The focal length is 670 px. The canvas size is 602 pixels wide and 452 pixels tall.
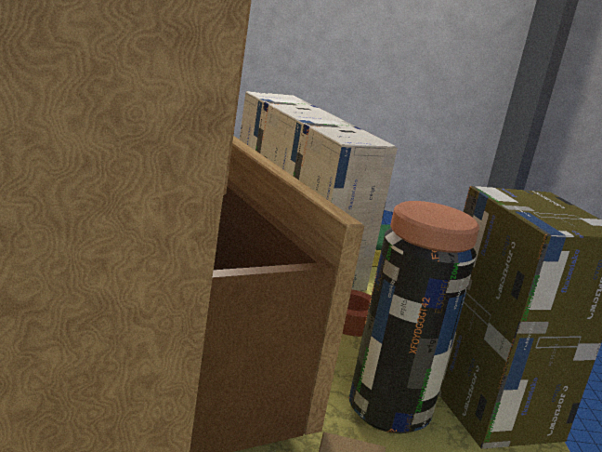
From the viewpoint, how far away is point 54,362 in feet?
0.955

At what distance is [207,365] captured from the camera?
1.185ft

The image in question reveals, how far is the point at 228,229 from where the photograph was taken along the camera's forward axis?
487 millimetres

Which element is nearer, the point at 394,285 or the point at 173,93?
the point at 173,93

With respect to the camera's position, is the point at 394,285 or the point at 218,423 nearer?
the point at 218,423

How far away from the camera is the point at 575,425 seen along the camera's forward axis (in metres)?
1.947

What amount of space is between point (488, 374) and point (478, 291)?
0.057 m

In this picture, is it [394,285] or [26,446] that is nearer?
[26,446]

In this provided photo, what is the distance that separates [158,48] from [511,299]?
28.0 centimetres

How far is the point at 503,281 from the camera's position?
441 millimetres

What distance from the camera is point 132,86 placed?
0.262 m

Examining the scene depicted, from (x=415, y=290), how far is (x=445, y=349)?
0.170 ft

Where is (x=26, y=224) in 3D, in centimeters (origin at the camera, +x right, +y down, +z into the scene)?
(-10.5, -0.1, 26.3)

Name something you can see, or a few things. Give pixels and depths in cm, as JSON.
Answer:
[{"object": "box", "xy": [531, 315], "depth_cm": 42.3}, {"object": "jar", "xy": [412, 315], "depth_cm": 42.2}]

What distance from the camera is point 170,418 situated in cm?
33.2

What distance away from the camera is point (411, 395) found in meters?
0.441

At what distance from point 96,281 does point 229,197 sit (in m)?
0.204

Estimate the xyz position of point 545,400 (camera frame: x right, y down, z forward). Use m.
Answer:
(0.168, 0.119, 0.456)
